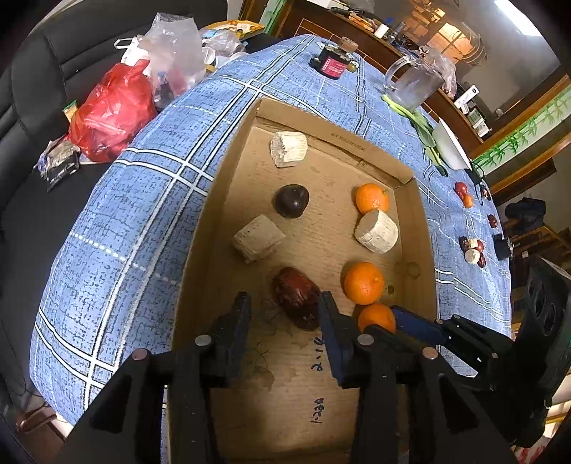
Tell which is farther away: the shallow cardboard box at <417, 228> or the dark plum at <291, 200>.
shallow cardboard box
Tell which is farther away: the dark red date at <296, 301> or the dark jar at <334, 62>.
dark jar
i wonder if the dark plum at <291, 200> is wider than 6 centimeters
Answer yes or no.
No
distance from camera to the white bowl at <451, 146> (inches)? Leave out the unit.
13.6
